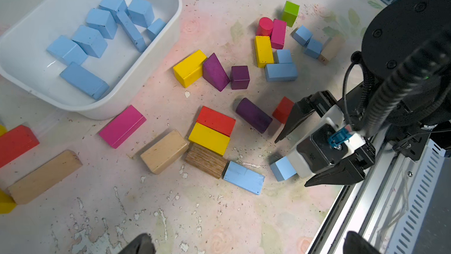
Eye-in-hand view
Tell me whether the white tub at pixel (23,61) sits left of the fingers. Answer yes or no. Yes.
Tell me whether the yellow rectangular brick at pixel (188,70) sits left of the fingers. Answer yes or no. Yes.
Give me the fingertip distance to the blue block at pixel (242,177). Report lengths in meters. About 0.205 meters.
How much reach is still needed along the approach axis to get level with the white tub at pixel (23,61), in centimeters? About 21.2 centimeters.
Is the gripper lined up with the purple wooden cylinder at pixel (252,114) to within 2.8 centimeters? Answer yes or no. No.
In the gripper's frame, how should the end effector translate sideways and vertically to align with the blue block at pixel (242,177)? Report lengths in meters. Left: 0.007 meters and down: 0.115 meters.
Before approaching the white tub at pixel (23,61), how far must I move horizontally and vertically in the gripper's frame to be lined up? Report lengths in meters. Left: 0.305 meters and up: 0.039 meters.
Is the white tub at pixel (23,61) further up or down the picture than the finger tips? Up.
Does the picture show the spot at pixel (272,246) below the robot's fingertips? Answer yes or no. Yes.
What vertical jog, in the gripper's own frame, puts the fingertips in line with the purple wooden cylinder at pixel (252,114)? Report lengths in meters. Down: 0.044 meters.
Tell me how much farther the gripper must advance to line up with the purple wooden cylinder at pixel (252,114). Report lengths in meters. About 0.229 meters.
